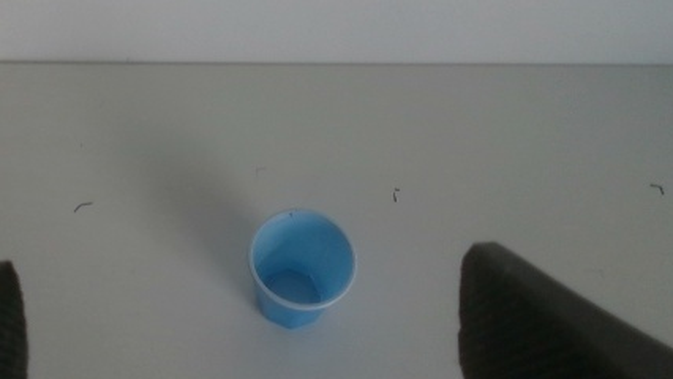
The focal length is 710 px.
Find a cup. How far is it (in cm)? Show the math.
Pixel: (300, 261)
Opposite edges: (258, 304), (336, 226)
Apparent span = √((336 − 258)² + (304 − 226)²) = 110 px
True span ≈ 7.6 cm
Distance = focal length × true span ÷ apparent span = 710 × 7.6 ÷ 110 = 49.1 cm
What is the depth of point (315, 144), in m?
0.61
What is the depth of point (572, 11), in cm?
60.9
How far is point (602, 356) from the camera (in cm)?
8.1
